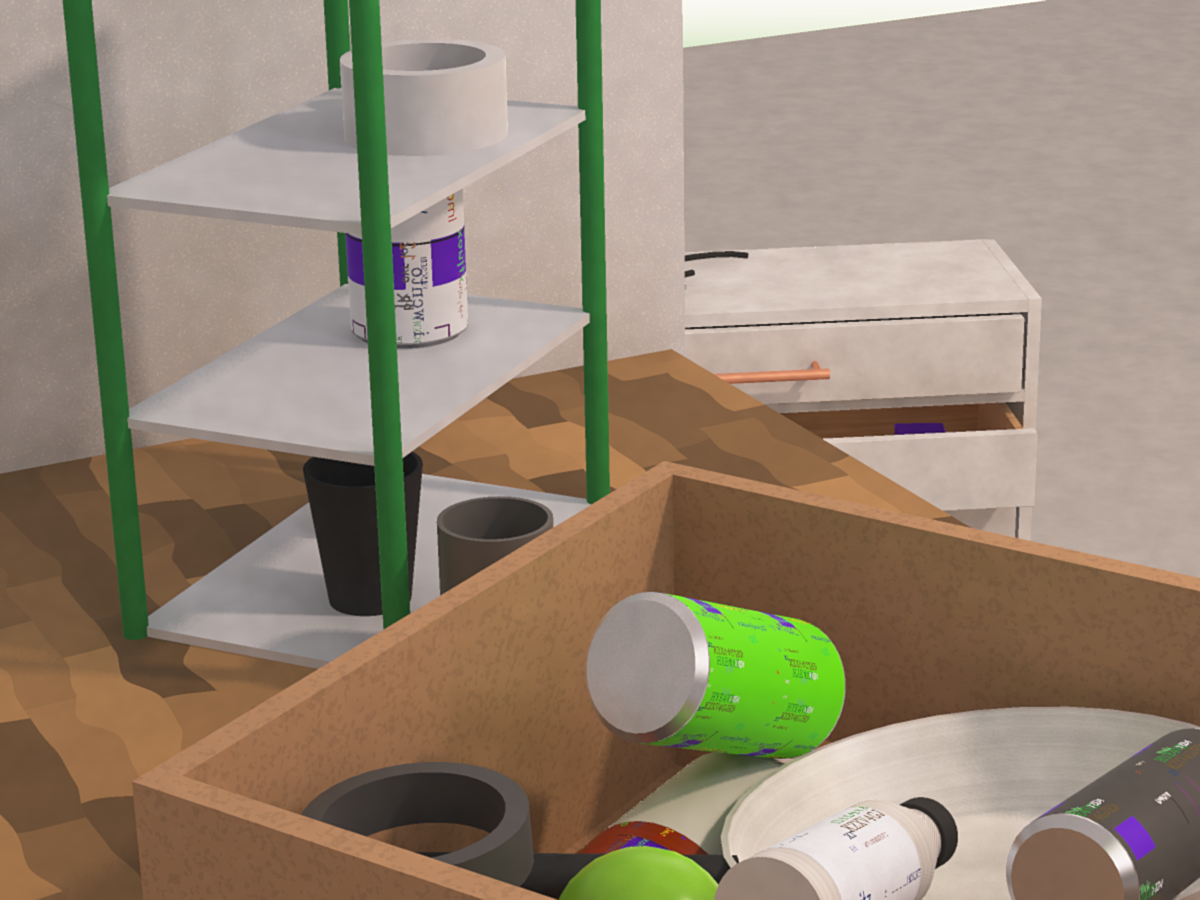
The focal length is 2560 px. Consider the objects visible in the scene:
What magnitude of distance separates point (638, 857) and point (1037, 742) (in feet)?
0.896

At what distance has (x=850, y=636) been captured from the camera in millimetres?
1278

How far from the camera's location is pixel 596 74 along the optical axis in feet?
5.232

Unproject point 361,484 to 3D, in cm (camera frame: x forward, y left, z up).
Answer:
(157.1, 14.6, -2.1)

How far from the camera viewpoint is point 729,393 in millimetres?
1913

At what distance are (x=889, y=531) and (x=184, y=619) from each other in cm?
49.6

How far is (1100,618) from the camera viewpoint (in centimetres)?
119.6

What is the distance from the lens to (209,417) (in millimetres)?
1485

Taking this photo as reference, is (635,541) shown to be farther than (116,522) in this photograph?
No

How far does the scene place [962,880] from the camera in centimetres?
113.1

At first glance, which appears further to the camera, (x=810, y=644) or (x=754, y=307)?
(x=754, y=307)

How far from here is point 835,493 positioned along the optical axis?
5.663 ft

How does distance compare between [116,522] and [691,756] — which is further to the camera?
[116,522]

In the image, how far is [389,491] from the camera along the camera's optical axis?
1.419 m

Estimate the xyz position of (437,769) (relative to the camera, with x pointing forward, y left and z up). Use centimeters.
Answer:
(108.4, 6.9, -13.5)

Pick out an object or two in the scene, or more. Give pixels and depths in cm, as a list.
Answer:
- bottle (852, 856): 96.0 cm
- can (713, 677): 110.0 cm

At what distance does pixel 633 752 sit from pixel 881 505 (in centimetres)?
43.2

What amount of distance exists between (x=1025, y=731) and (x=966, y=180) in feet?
12.609
